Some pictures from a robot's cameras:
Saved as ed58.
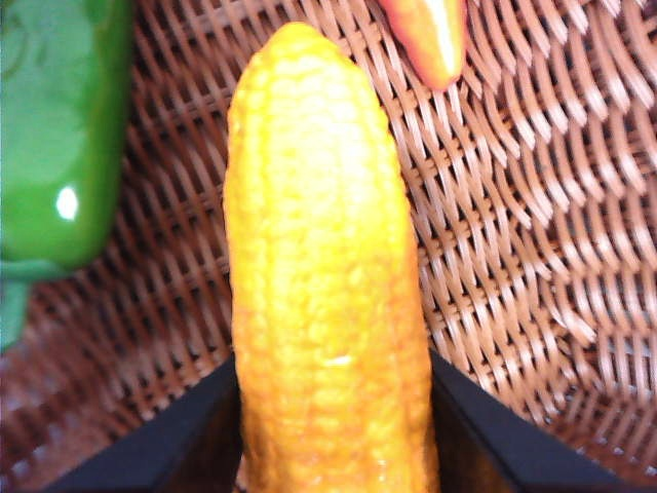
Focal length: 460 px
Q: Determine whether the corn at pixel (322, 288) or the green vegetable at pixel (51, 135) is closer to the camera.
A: The corn.
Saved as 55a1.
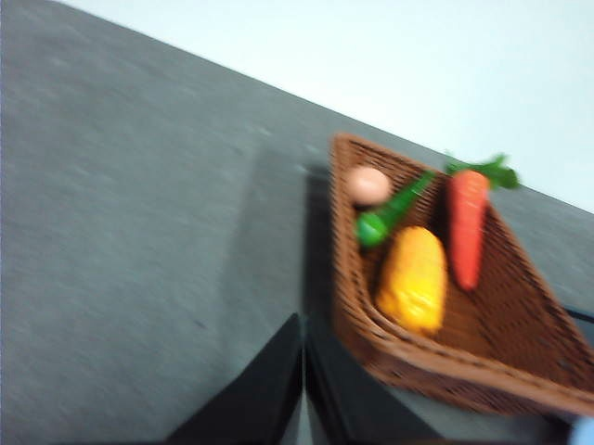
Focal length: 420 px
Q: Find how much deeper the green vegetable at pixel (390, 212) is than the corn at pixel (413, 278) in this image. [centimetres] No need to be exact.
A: 11 centimeters.
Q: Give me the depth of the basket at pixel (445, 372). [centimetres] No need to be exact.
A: 23 centimeters.
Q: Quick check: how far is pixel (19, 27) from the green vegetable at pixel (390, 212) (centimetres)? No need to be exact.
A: 50 centimeters.
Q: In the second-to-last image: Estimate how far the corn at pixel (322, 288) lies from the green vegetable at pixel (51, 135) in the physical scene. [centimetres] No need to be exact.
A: 7 centimeters.
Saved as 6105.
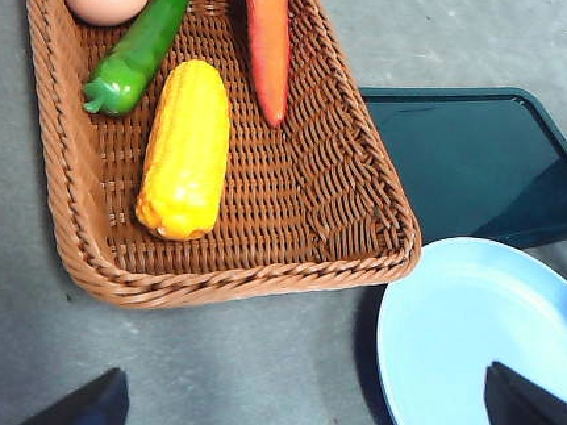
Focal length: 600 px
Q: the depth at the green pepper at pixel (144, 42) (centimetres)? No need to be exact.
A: 39 centimeters.
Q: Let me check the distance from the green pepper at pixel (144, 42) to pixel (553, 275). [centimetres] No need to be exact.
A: 33 centimeters.
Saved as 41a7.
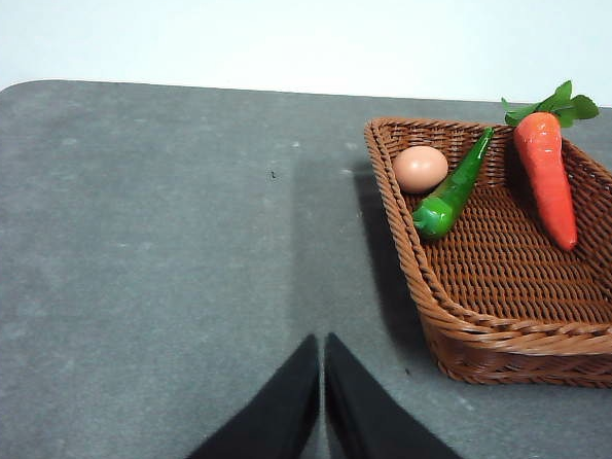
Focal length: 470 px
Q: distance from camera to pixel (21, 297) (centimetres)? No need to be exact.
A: 31 centimeters.
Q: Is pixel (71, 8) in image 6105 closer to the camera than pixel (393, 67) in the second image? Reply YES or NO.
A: YES.
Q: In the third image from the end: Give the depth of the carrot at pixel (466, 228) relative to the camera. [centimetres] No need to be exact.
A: 43 centimeters.
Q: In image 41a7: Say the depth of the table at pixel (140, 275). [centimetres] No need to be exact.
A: 34 centimeters.
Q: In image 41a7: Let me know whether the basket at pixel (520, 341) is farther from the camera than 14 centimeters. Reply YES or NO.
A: YES.
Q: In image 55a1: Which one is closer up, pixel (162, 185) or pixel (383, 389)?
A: Pixel (383, 389).
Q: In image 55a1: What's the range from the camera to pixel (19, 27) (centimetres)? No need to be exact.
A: 51 centimeters.
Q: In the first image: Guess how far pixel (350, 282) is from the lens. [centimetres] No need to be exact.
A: 9 centimeters.
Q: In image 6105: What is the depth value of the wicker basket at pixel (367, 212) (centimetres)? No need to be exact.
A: 37 centimeters.
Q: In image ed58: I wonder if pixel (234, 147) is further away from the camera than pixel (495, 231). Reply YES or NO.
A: NO.
